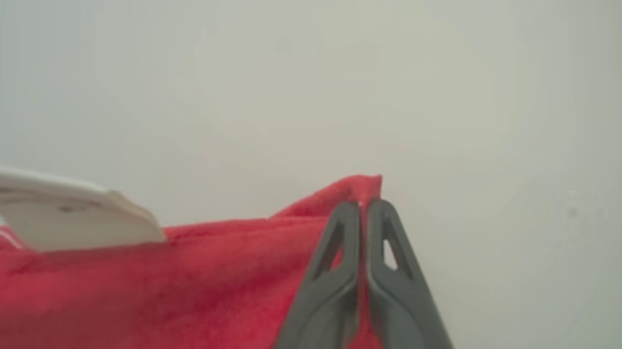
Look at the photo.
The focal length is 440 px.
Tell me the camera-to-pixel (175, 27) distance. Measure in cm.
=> 45.7
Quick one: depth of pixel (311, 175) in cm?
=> 45.9
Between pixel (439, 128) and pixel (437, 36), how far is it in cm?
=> 8.7
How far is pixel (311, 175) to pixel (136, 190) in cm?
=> 18.8
